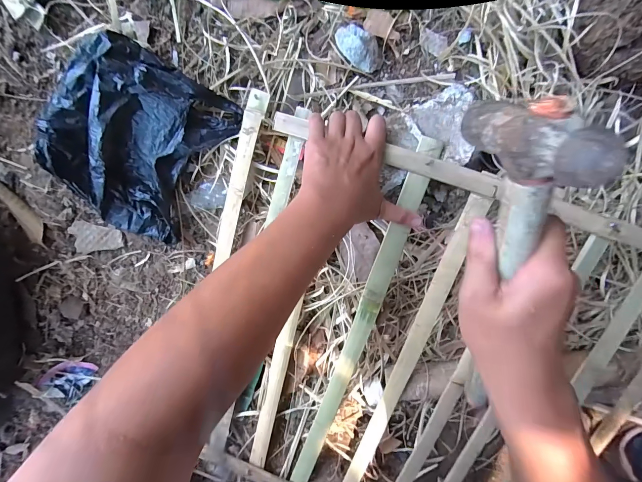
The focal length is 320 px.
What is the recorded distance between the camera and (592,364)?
1.178ft

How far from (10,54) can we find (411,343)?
661 mm

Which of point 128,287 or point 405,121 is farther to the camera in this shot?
point 128,287

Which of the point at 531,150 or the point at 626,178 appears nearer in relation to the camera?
the point at 531,150

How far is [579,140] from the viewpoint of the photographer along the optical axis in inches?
5.51

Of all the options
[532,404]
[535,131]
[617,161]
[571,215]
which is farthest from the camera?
[571,215]

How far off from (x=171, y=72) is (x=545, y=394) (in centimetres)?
46.7

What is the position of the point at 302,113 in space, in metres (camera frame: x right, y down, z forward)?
(-0.022, -0.151, 0.380)

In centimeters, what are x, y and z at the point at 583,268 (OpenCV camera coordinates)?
(27.9, 2.9, 34.0)

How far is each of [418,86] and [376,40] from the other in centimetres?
7.8

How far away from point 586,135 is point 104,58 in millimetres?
432

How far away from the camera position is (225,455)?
0.460 m

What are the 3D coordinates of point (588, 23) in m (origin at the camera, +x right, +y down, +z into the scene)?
(0.274, -0.223, 0.327)

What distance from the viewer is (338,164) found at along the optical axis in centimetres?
30.9

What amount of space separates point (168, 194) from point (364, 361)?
1.147 feet

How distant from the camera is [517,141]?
166mm

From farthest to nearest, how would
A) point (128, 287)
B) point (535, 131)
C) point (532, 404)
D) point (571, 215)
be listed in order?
point (128, 287)
point (571, 215)
point (532, 404)
point (535, 131)

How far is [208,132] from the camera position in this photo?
1.343 ft

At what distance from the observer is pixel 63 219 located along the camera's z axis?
449mm

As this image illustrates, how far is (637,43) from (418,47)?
21.2 cm

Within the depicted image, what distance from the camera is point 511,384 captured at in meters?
0.212

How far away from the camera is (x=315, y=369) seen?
0.461 meters

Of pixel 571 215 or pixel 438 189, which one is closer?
pixel 571 215
